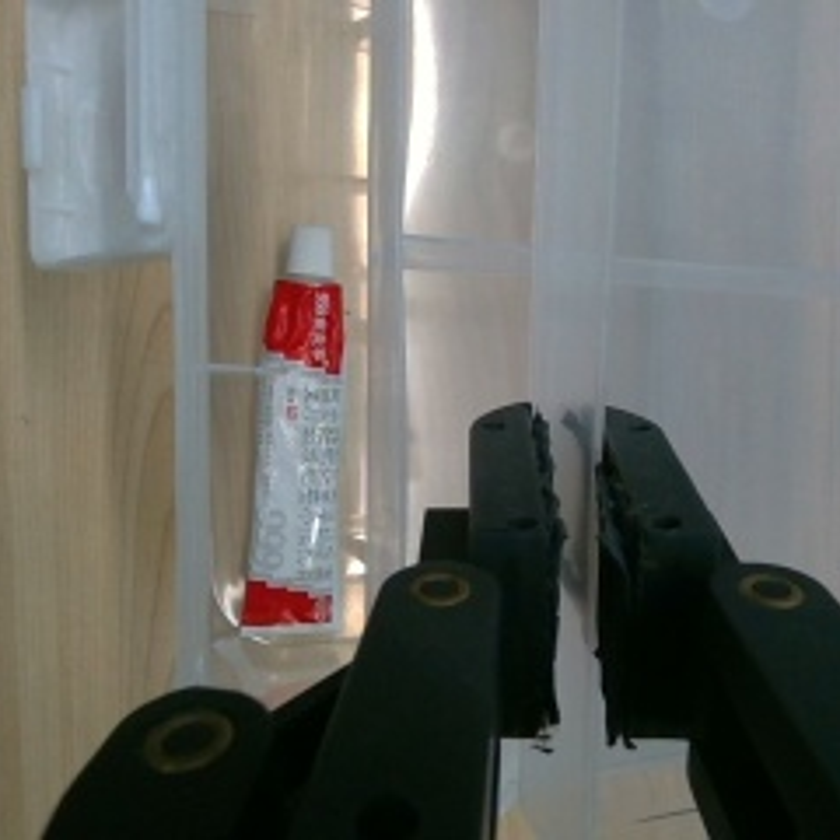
What's the real length of the red-and-white tube, longest dimension? Round it.
=> about 0.13m
Looking at the red-and-white tube, how wide is it? Round it.
=> about 0.03m
Depth to the red-and-white tube, please. Round it.
=> about 0.24m
